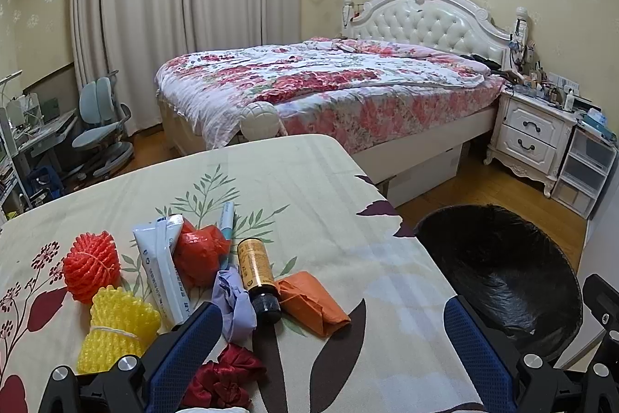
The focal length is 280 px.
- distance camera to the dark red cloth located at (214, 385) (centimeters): 13.0
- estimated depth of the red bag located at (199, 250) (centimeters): 19.4
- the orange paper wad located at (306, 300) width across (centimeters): 2.9
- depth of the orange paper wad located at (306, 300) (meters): 0.181
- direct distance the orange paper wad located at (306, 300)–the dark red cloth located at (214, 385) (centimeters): 8.1
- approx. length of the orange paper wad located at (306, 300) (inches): 2.0
